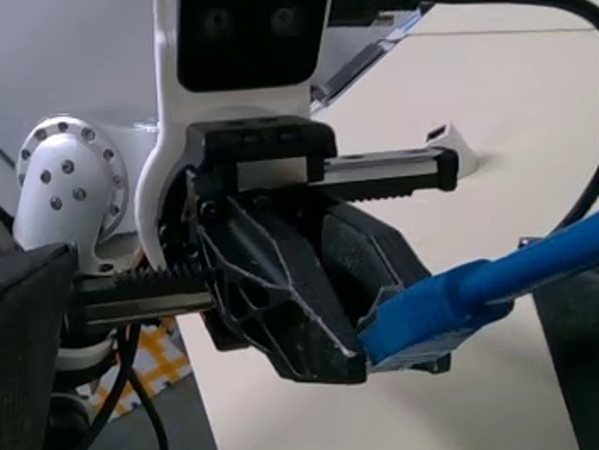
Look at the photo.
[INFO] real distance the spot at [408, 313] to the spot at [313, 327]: 2.2cm
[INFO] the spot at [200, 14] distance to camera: 16.1cm
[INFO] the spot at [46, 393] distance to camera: 8.6cm
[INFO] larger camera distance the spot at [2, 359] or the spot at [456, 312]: The spot at [456, 312]
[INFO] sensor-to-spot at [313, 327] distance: 11.0cm
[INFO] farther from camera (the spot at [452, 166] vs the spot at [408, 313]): The spot at [452, 166]
